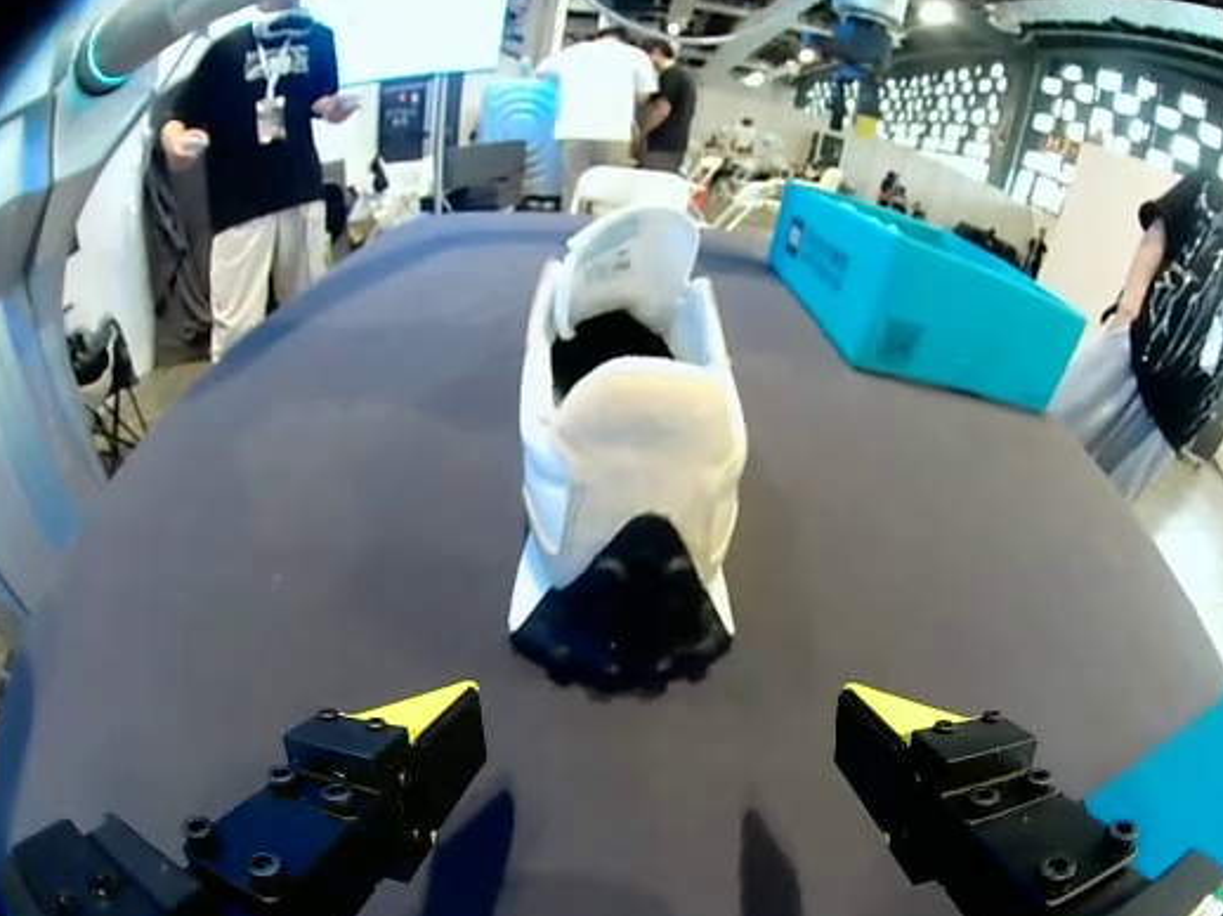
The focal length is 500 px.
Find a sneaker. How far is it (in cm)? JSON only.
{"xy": [619, 437], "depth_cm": 13.3}
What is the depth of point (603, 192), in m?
1.62
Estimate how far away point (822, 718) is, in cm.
18.7
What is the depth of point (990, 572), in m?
0.27
